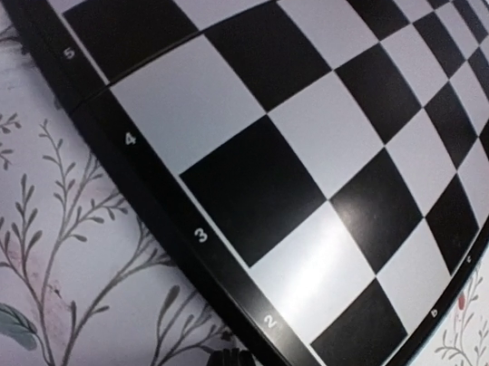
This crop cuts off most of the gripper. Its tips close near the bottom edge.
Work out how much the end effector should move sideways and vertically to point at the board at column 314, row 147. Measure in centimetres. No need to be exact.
Right 3 cm / up 6 cm.
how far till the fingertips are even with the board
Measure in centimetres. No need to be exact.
4 cm.
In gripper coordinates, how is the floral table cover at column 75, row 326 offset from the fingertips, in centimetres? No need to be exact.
Left 5 cm / up 2 cm / back 0 cm.
